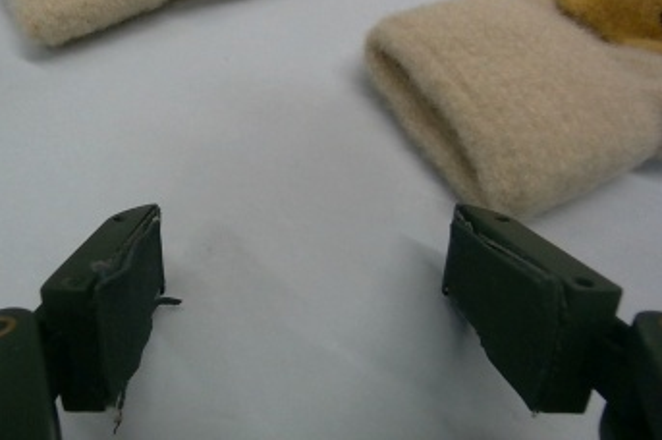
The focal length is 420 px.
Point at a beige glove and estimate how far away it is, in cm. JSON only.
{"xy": [527, 122], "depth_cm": 10.8}
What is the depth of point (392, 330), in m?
0.104
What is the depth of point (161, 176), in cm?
12.5
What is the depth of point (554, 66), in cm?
11.5
